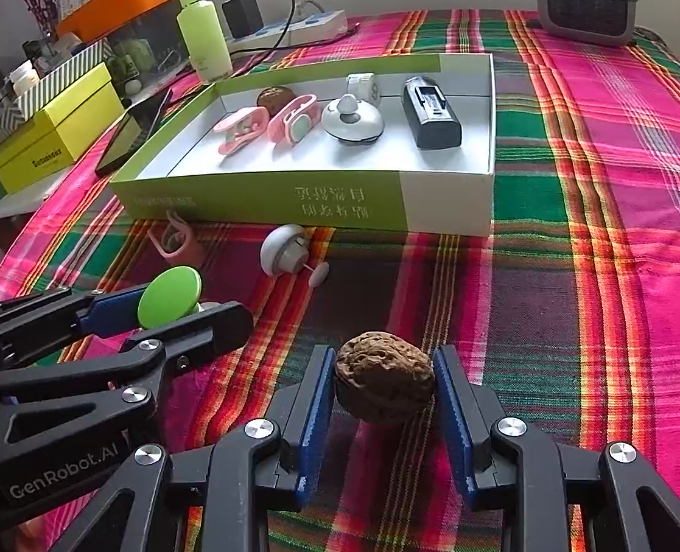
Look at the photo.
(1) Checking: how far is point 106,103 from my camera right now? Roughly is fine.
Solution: Around 45 cm.
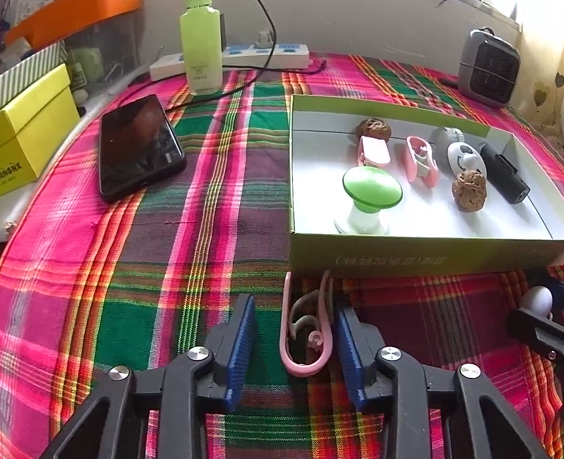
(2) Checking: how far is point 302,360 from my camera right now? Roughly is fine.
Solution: Around 11 cm.
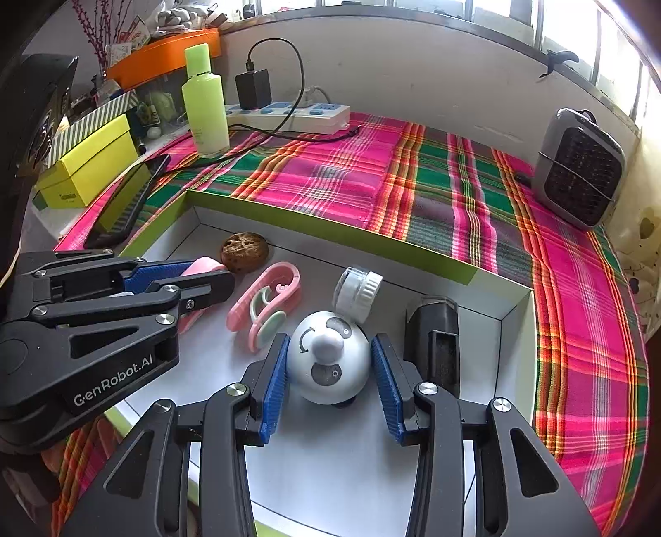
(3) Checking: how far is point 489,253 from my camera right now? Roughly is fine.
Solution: Around 17 cm.
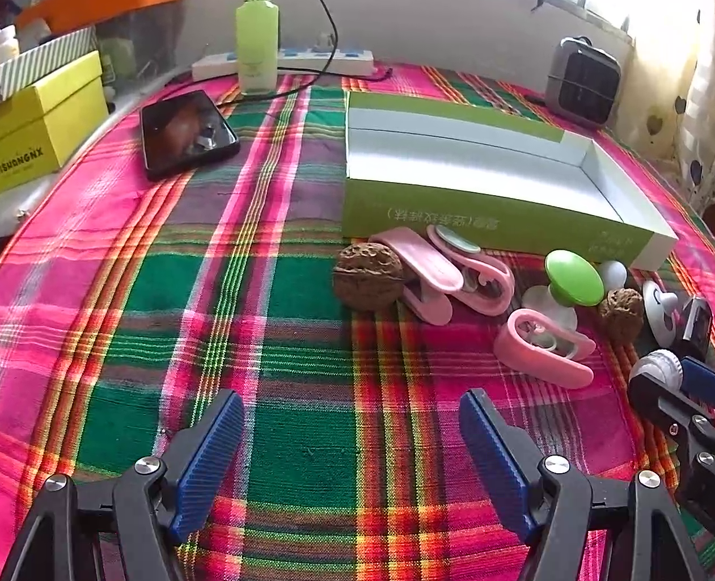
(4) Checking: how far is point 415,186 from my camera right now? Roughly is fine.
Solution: Around 15 cm.
